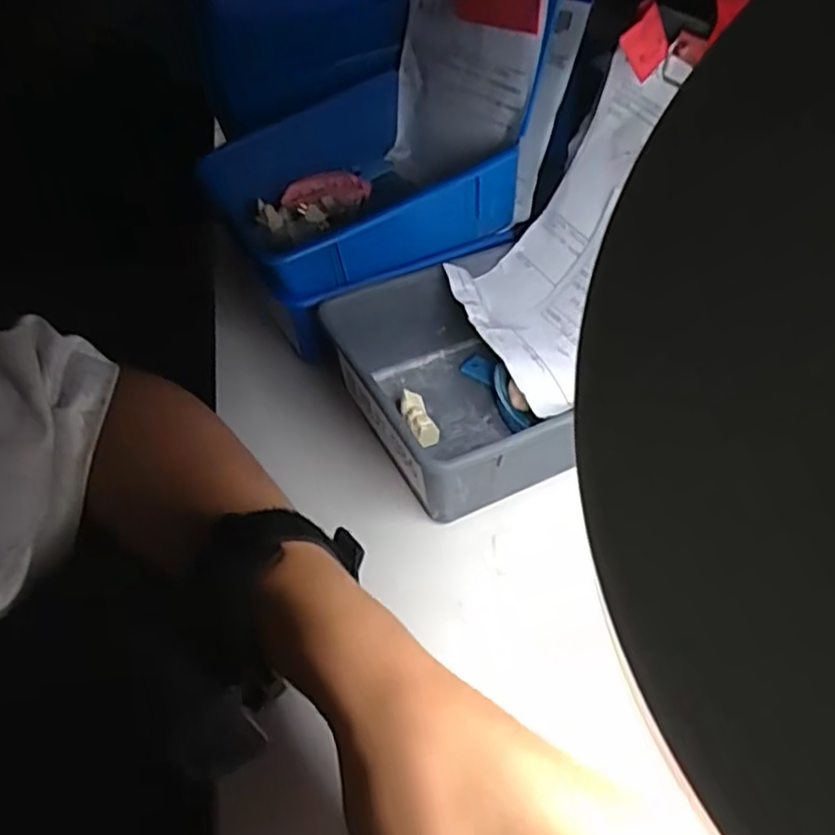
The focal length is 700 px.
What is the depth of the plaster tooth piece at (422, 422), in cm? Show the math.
Endpoints: (402, 389), (433, 446)
True span ≈ 3.9 cm
Apparent span = √((433 - 402)² + (446 - 389)²) = 65 px
Depth = focal length × true span / apparent span = 700 × 3.9 / 65 = 42.0 cm
